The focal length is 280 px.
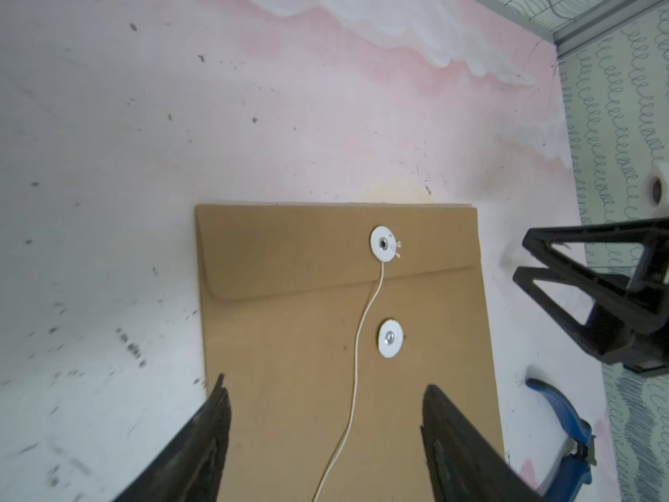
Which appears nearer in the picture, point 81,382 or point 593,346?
point 81,382

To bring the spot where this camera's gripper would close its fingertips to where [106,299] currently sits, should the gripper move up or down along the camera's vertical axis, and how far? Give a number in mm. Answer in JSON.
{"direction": "up", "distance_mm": 28}

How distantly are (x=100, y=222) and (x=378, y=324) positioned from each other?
167 mm

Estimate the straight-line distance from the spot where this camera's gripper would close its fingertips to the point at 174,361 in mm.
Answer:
84

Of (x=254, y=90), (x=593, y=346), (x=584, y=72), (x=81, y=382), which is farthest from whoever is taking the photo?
(x=584, y=72)

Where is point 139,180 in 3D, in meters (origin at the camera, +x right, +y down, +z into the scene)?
(-0.094, -0.032, 0.132)

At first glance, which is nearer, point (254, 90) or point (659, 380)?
point (254, 90)

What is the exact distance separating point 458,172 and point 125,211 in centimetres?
25.6

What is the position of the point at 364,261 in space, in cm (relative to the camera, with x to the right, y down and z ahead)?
(2.0, 0.7, 19.5)

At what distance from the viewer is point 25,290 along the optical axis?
4.32 inches

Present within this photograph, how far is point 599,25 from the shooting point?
16.03 inches

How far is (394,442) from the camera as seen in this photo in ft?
0.654

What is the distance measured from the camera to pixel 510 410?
0.910 feet

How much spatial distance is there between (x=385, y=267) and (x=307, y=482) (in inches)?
5.18

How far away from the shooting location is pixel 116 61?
130 millimetres

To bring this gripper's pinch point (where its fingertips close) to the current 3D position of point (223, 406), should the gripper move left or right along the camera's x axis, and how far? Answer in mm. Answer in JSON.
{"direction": "left", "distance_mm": 33}

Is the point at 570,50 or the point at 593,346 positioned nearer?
the point at 593,346

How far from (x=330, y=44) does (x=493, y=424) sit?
1.053 ft

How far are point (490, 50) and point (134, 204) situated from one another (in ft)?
1.211

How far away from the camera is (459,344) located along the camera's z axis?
244mm

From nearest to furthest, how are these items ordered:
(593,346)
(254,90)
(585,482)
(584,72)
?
1. (254,90)
2. (593,346)
3. (585,482)
4. (584,72)

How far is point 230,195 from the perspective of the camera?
154 millimetres

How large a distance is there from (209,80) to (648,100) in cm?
56.8

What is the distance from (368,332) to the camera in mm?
195

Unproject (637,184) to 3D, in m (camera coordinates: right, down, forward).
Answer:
(0.434, -0.090, 0.413)

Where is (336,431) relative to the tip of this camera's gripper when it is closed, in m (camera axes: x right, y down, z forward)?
(0.003, 0.055, 0.080)

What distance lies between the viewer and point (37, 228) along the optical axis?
0.369ft
